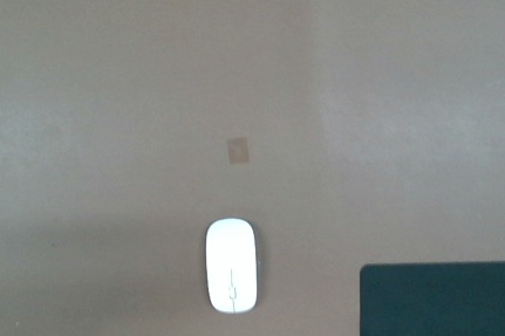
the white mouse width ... 6.0cm
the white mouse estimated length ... 11.4cm
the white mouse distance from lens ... 54.1cm
